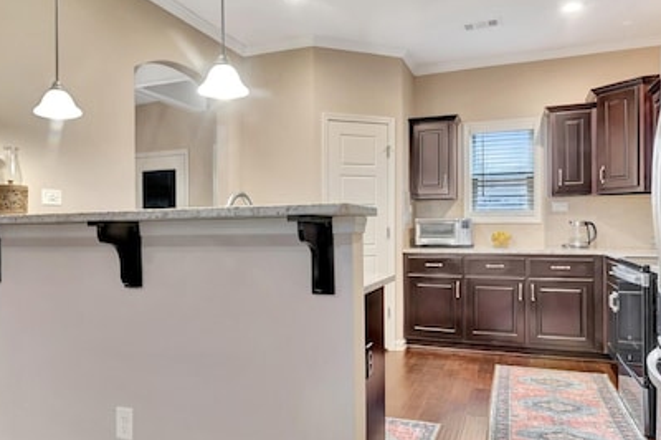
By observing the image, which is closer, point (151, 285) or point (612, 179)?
point (151, 285)

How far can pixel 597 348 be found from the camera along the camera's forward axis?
188 inches

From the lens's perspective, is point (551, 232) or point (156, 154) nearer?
point (551, 232)

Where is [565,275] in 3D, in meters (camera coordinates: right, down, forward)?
(2.03, 0.49, 4.87)

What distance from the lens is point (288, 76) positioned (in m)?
5.03

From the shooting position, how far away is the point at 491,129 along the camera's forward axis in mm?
5759

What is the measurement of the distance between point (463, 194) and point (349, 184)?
140 centimetres

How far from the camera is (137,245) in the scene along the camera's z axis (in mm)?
2054

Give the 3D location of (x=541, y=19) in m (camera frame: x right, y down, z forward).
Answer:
(1.72, -1.65, 4.67)

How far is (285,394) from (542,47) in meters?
4.75

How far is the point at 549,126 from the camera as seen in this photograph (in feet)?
17.6

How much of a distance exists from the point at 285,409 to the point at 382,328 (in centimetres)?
80

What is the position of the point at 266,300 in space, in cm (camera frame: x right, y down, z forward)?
(-23, 29, 187)

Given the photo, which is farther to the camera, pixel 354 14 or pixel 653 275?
pixel 354 14

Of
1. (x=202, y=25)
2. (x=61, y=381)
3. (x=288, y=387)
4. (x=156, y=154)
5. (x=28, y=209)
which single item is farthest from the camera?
(x=156, y=154)

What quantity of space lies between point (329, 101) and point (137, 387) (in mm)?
3564

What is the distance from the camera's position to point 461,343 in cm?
517

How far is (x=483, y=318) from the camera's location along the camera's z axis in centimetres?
508

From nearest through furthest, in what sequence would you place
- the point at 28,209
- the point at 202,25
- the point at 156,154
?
1. the point at 28,209
2. the point at 202,25
3. the point at 156,154

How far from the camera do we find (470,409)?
351 cm

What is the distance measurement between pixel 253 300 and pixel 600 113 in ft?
14.2

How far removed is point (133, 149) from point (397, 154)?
2717 millimetres

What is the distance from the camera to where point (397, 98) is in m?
5.38
